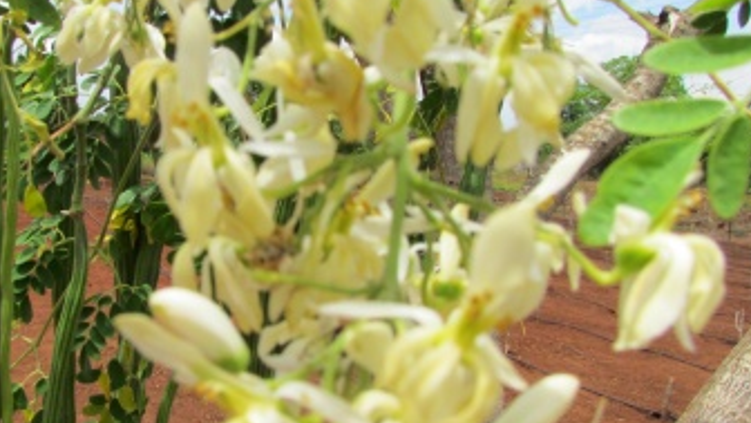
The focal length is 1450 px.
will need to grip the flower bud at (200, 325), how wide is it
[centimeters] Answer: 0.6 centimeters
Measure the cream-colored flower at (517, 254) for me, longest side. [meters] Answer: 0.024 meters
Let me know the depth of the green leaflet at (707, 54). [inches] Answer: 8.7 inches
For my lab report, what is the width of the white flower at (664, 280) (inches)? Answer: 0.7 inches
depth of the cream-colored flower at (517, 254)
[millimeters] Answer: 171 millimeters
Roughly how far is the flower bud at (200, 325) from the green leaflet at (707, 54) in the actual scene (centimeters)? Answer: 9.4 centimeters
